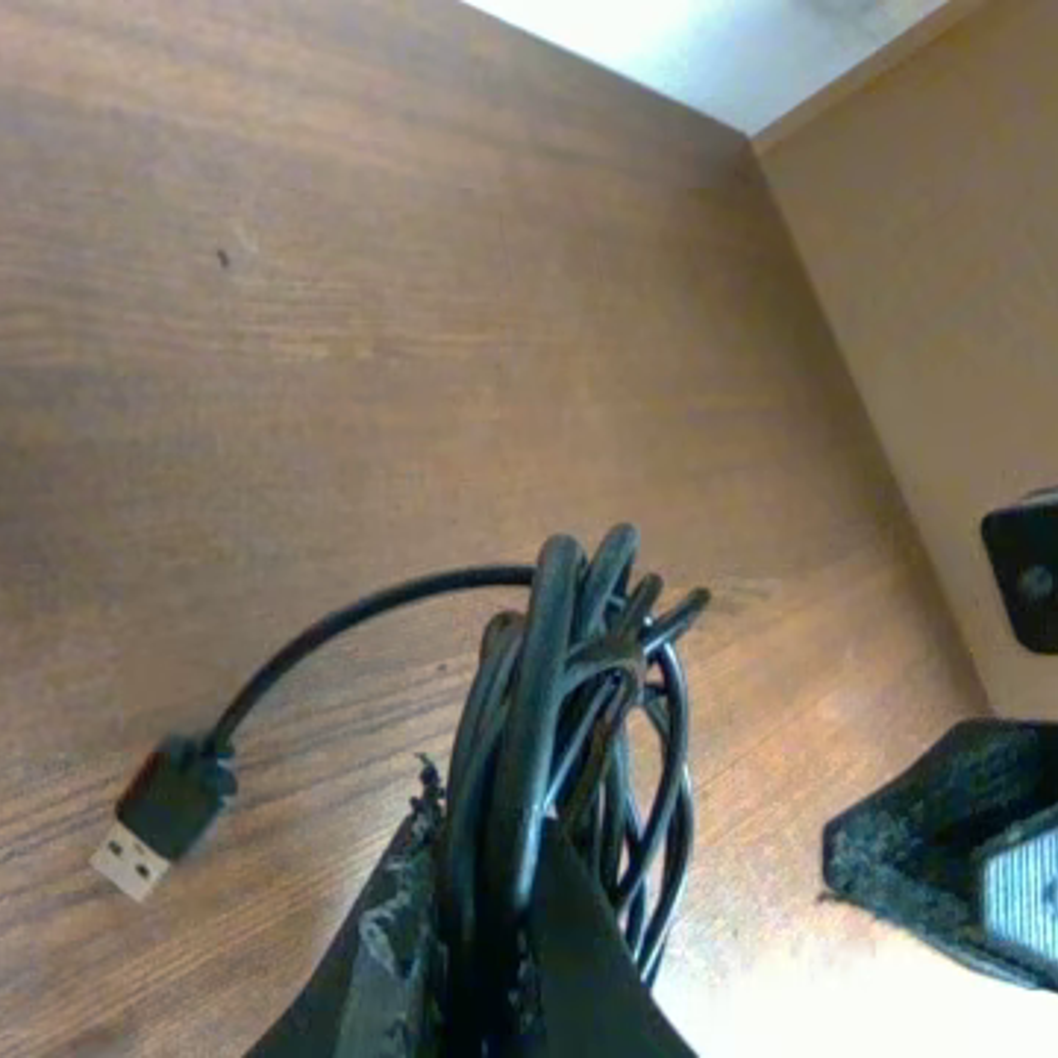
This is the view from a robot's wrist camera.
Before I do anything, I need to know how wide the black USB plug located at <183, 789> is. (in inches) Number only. 1.0
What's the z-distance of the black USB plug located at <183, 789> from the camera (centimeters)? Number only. 28.4
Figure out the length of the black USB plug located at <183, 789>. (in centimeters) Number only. 4.5
